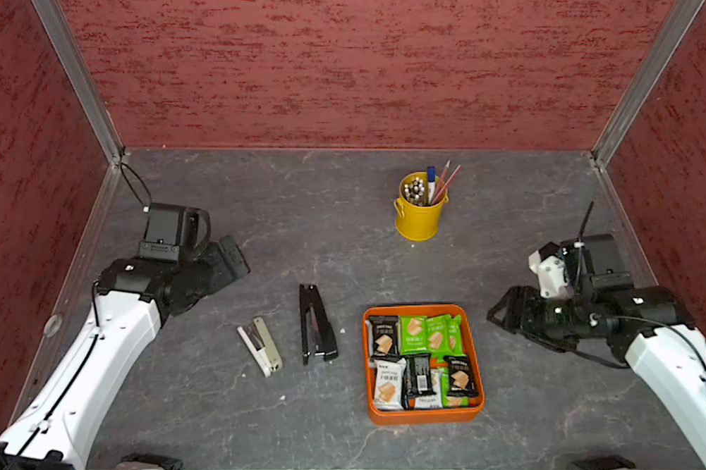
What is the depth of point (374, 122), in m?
1.205
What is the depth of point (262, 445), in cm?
81.9
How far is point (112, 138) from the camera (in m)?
1.221
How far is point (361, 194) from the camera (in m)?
1.162
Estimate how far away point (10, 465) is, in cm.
41.4
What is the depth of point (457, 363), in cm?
87.8
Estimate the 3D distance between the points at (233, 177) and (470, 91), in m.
0.574
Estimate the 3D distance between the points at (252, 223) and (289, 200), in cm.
9.9
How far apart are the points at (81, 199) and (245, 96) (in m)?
0.424
